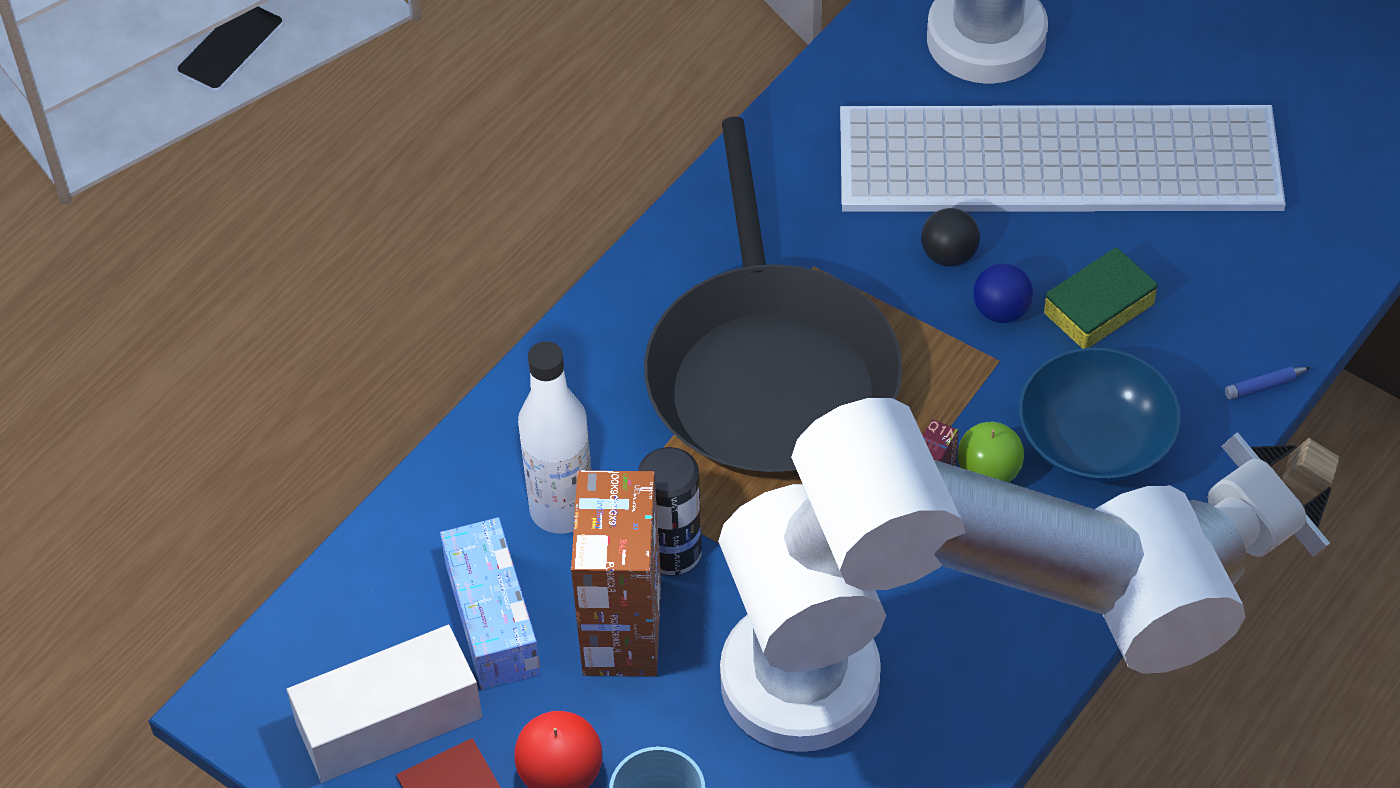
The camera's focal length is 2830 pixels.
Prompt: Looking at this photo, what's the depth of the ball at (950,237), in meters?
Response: Looks like 2.71 m.

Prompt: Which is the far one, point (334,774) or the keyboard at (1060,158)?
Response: It would be the keyboard at (1060,158).

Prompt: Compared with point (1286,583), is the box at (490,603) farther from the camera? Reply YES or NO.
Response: NO

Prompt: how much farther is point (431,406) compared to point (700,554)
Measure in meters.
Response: Roughly 0.92 m.

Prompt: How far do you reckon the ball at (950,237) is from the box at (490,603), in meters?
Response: They're about 0.59 m apart.

